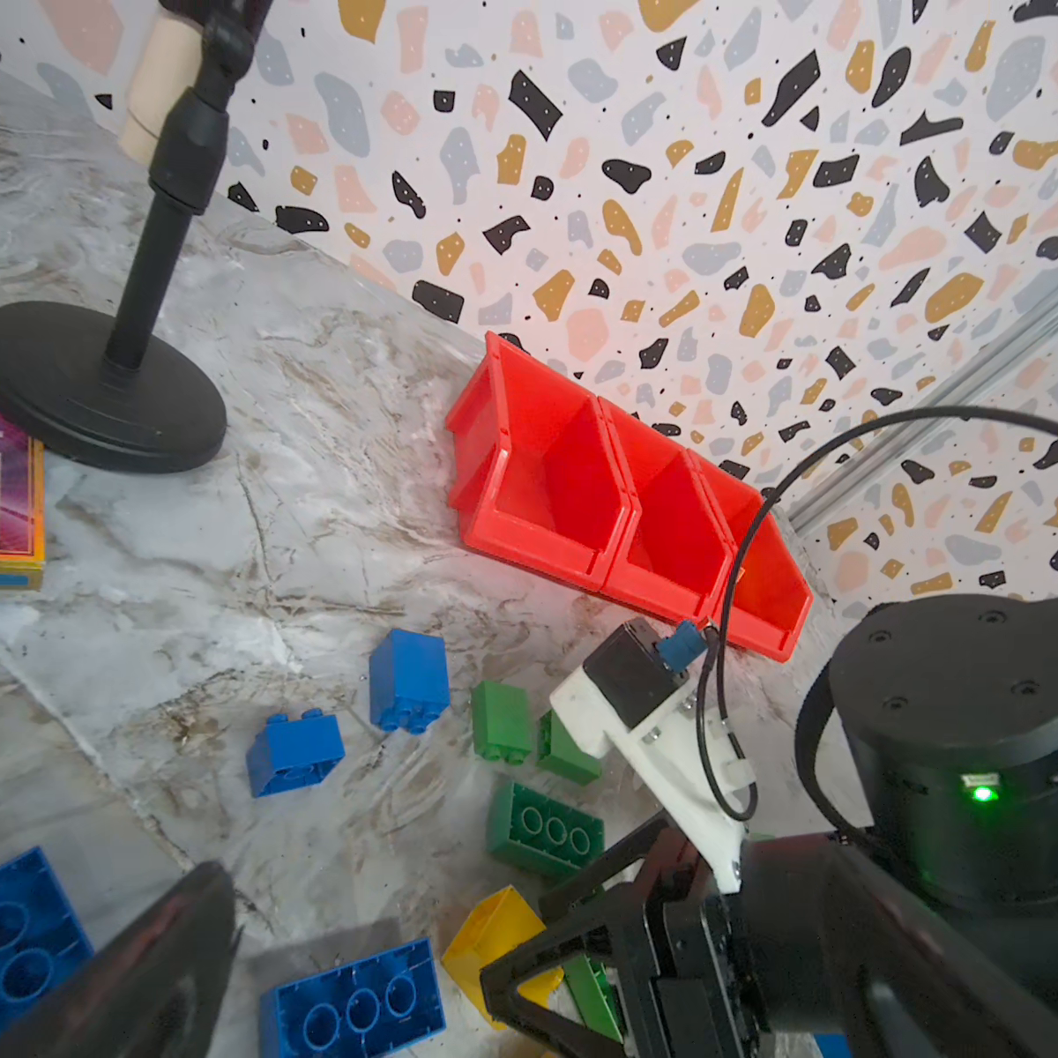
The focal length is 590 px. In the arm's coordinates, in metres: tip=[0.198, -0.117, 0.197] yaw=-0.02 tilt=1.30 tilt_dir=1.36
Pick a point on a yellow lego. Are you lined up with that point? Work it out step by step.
Yellow lego: at (502, 923)
Spot straight below the gripper: below the picture
Offset right in the picture: about 0.104 m
Offset up in the picture: about 0.048 m
Picture right, in the arm's axes = (cos(yaw), sin(yaw)) = (cos(-0.02), sin(-0.02)) = (1.000, -0.020)
Picture up, in the arm's axes = (-sin(yaw), cos(yaw)) = (0.020, 1.000)
Move = offset right * picture right + offset up * picture up = 0.104 * (1.000, -0.020) + 0.048 * (0.020, 1.000) = (0.105, 0.046) m
Target = tip + move = (0.198, -0.117) + (0.105, 0.046) = (0.303, -0.071) m
Distance to move = sqrt(0.105^2 + 0.046^2) = 0.115 m
Lined up (within 0.02 m)? 0.115 >= 0.02, so no
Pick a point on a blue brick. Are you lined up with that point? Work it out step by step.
Blue brick: at (297, 751)
Spot straight below the gripper: below the picture
Offset right in the picture: about -0.002 m
Offset up in the picture: about 0.095 m
Picture right, in the arm's axes = (cos(yaw), sin(yaw)) = (cos(-0.02), sin(-0.02)) = (1.000, -0.020)
Picture up, in the arm's axes = (-sin(yaw), cos(yaw)) = (0.020, 1.000)
Move = offset right * picture right + offset up * picture up = -0.002 * (1.000, -0.020) + 0.095 * (0.020, 1.000) = (0.000, 0.095) m
Target = tip + move = (0.198, -0.117) + (0.000, 0.095) = (0.198, -0.022) m
Distance to move = sqrt(0.000^2 + 0.095^2) = 0.095 m
Lined up (within 0.02 m)? 0.095 >= 0.02, so no
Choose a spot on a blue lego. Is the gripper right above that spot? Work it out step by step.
Blue lego: at (3, 938)
Spot straight below the gripper: below the picture
Offset right in the picture: about -0.071 m
Offset up in the picture: about 0.022 m
Picture right, in the arm's axes = (cos(yaw), sin(yaw)) = (cos(-0.02), sin(-0.02)) = (1.000, -0.020)
Picture up, in the arm's axes = (-sin(yaw), cos(yaw)) = (0.020, 1.000)
Move = offset right * picture right + offset up * picture up = -0.071 * (1.000, -0.020) + 0.022 * (0.020, 1.000) = (-0.071, 0.023) m
Target = tip + move = (0.198, -0.117) + (-0.071, 0.023) = (0.127, -0.094) m
Distance to move = sqrt((-0.071)^2 + 0.023^2) = 0.075 m
Lined up (within 0.02 m)? 0.075 >= 0.02, so no
